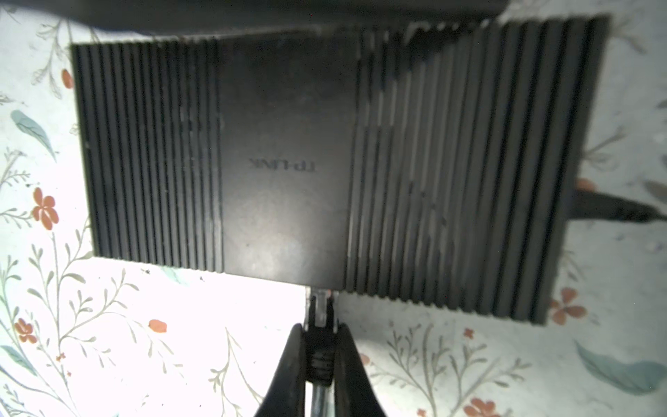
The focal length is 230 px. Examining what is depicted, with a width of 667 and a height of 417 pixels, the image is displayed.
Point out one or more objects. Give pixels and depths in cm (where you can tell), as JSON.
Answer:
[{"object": "plug", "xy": [320, 311], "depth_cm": 8.5}, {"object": "switch", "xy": [288, 162]}]

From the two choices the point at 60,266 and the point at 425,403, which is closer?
the point at 425,403

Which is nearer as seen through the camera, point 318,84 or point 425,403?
point 318,84

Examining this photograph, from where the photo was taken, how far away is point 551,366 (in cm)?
8.4

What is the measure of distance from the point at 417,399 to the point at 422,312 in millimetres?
36

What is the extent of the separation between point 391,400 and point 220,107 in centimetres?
12.4

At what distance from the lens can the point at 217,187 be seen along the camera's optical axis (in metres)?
0.070

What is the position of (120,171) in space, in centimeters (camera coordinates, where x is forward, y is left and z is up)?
(7.8, 6.7, 1.0)

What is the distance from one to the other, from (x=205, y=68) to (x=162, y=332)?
11.9cm

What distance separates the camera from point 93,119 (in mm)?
77

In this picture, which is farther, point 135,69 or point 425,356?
point 425,356

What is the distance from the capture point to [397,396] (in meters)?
0.098

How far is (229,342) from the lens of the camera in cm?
11.1

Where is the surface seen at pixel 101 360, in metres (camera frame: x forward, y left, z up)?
(0.130, 0.123, -0.082)

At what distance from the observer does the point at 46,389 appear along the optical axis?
14.4cm

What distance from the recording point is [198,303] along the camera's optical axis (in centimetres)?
11.1

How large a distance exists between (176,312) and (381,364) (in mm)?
98

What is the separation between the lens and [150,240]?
7.9 cm
